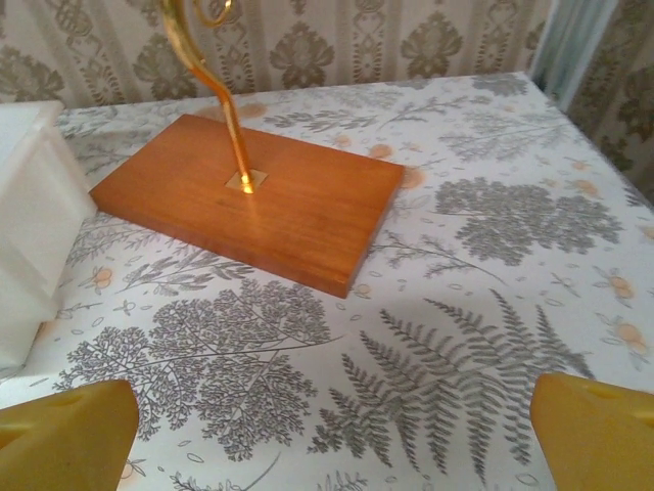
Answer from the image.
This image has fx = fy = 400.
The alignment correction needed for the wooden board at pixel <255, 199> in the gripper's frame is 5.3 centimeters to the left and 2.1 centimeters down.
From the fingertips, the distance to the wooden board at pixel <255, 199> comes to 21.3 centimeters.
